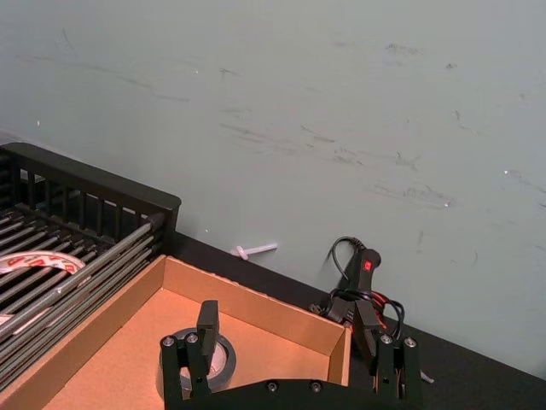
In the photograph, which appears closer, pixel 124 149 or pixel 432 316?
pixel 432 316

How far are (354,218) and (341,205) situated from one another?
21 millimetres

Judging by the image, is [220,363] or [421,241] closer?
[220,363]

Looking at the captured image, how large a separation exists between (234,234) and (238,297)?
0.126 metres

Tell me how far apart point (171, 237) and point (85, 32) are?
0.290 metres

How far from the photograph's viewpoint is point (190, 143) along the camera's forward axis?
1.395 ft

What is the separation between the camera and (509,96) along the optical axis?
314 mm

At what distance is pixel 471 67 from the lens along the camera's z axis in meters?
0.315

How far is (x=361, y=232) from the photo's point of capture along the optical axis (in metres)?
0.398

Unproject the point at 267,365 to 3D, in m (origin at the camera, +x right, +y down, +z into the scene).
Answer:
(-0.007, 0.141, 0.304)

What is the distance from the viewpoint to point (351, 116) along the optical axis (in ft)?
1.180

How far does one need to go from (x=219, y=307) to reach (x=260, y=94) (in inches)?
9.33

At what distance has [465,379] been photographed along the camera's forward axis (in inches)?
13.89

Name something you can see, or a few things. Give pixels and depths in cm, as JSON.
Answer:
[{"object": "silver tape", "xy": [223, 357], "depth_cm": 28.0}]

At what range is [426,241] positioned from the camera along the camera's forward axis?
380 millimetres

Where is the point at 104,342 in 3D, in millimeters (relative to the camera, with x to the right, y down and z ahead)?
(-142, 111, 278)

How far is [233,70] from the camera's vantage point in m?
0.380
